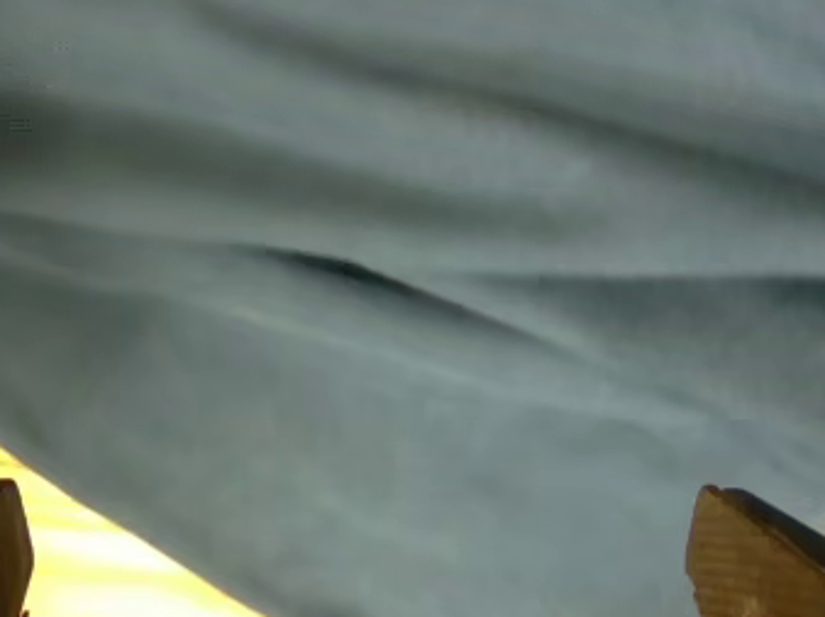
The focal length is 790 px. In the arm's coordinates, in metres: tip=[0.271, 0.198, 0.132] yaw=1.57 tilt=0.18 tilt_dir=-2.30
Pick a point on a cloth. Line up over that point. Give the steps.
Cloth: at (445, 169)
Spot straight below the gripper: (444, 201)
Error right in the picture ≈ 0.000 m
Error up in the picture ≈ 0.010 m
Picture right, in the arm's axes = (cos(yaw), sin(yaw)) = (cos(1.57), sin(1.57)) = (0.001, 1.000)
Picture up, in the arm's axes = (-sin(yaw), cos(yaw)) = (-1.000, 0.001)
Move = error right * picture right + error up * picture up = 0.000 * (0.001, 1.000) + 0.010 * (-1.000, 0.001) = (-0.010, 0.000) m
Goal = tip + move = (0.271, 0.198) + (-0.010, 0.000) = (0.261, 0.198) m
Length of the move = sqrt((-0.010)^2 + 0.000^2) = 0.010 m
Lined up before the move (within 0.02 m)? 0.010 < 0.02, so yes
